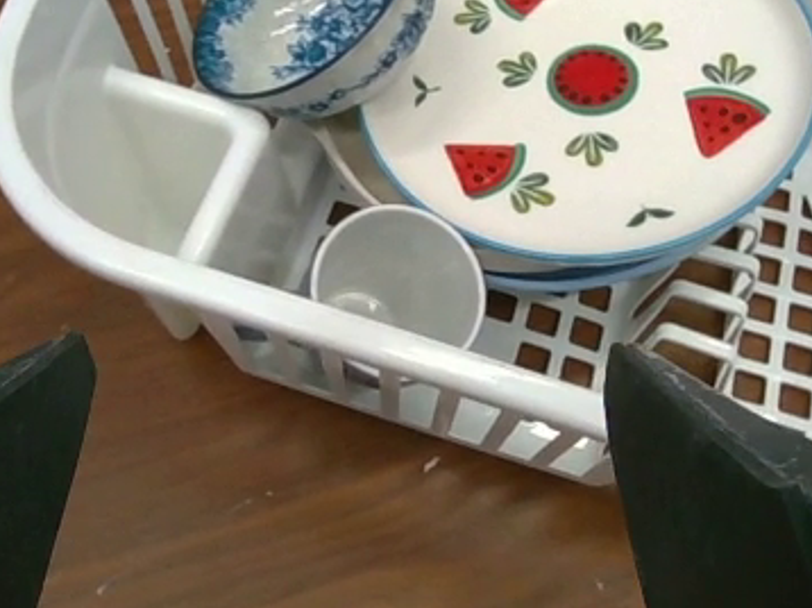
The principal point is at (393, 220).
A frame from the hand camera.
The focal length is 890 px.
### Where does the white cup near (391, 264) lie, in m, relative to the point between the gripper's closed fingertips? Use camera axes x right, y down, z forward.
(0.007, -0.007, 0.202)

